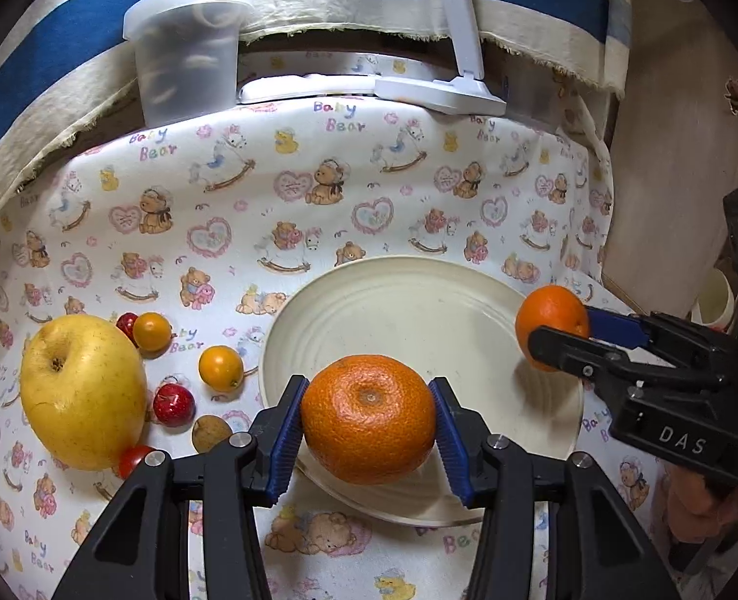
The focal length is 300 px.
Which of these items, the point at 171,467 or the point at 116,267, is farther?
the point at 116,267

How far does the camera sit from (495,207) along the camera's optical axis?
278mm

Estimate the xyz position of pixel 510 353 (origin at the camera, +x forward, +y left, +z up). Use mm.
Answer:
(193, -100, -37)

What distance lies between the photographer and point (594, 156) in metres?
0.277

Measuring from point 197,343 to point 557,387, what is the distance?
0.818 feet

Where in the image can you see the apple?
[82, 392]

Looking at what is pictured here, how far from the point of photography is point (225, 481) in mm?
57

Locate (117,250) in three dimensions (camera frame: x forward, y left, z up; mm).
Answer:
(172, 198, 40)

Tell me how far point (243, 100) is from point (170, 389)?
0.213 m

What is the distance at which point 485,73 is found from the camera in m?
0.251

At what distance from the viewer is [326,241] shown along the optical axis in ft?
0.791

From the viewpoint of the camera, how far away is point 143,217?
0.552 ft

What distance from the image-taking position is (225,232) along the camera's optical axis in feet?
0.674

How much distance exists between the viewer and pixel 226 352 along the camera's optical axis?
0.159m

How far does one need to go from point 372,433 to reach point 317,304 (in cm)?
12.8

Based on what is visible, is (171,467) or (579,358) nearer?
(171,467)

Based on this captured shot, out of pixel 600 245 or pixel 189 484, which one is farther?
pixel 600 245

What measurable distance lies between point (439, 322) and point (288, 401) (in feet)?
0.468
